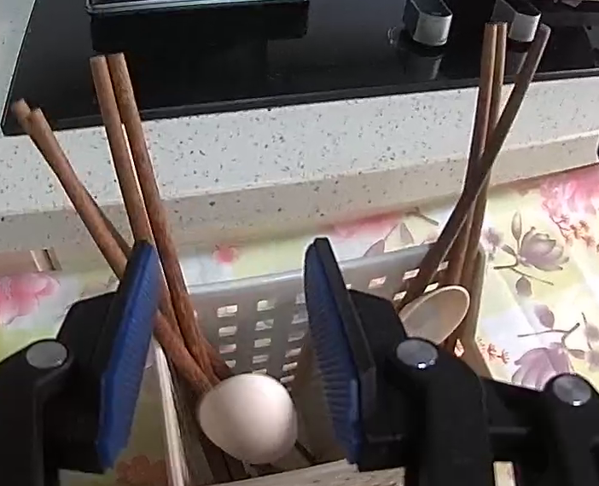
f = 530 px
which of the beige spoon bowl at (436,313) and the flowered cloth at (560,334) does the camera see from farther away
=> flowered cloth
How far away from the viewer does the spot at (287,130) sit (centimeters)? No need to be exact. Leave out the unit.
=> 35
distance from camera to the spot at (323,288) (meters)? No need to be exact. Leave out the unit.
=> 0.11
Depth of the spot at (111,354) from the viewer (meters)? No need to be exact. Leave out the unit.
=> 0.08
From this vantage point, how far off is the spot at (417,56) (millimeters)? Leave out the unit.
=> 416
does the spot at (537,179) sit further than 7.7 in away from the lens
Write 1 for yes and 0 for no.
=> 1
